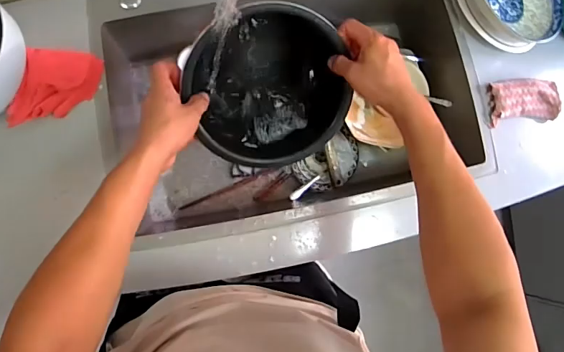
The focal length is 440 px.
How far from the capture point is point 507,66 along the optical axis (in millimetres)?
800

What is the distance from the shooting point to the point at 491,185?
29.45 inches

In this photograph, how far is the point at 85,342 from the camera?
0.35 metres

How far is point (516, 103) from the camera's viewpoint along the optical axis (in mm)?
744

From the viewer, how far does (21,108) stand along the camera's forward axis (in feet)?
1.99

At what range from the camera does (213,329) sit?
437 millimetres

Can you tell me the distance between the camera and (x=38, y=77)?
611 mm

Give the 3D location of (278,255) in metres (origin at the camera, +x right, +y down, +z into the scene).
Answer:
(-0.005, 0.127, 0.698)

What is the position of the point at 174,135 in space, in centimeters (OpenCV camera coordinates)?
(-12.1, -4.6, 48.5)

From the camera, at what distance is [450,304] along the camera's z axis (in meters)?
0.41

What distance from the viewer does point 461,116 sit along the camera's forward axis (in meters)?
0.79

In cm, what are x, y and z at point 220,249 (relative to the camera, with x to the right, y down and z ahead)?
(-9.5, 11.6, 67.9)
